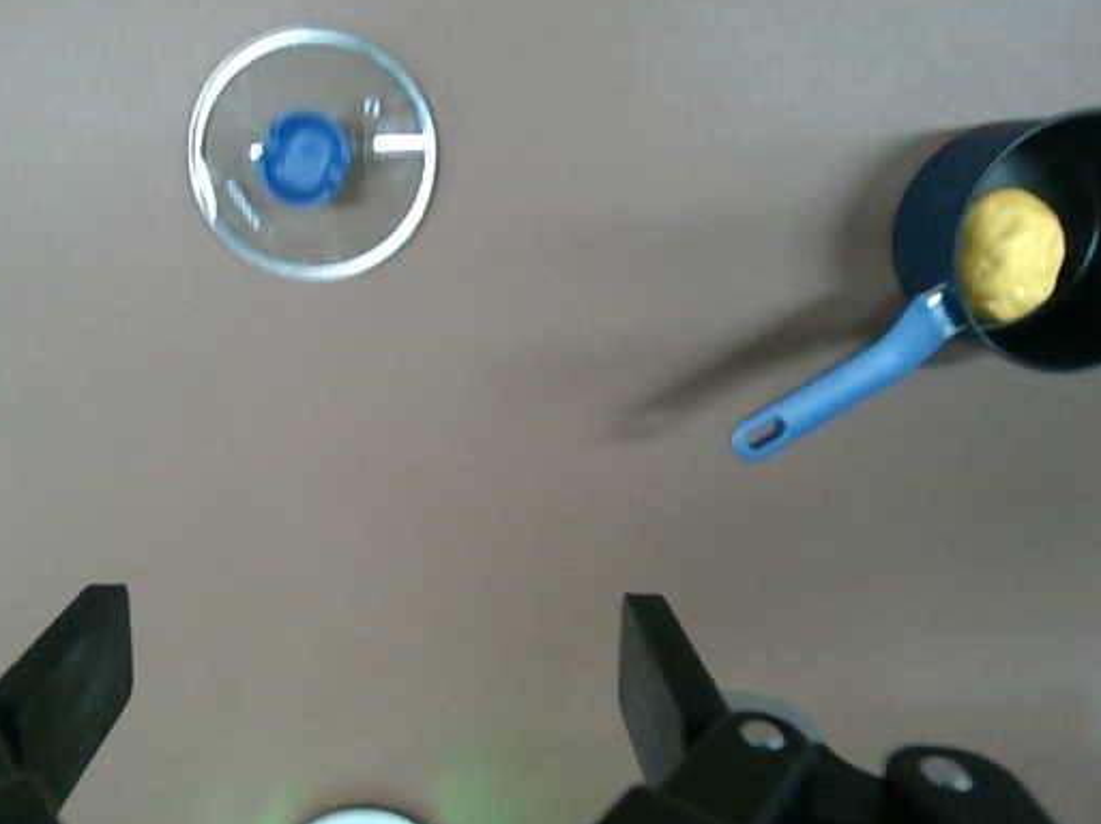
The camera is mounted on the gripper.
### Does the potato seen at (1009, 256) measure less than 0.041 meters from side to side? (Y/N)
N

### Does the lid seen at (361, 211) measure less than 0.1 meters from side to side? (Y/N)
N

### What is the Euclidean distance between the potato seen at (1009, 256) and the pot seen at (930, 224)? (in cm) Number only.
5.6

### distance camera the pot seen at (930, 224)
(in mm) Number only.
559

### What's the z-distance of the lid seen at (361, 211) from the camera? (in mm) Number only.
596

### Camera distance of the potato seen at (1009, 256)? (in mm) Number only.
555

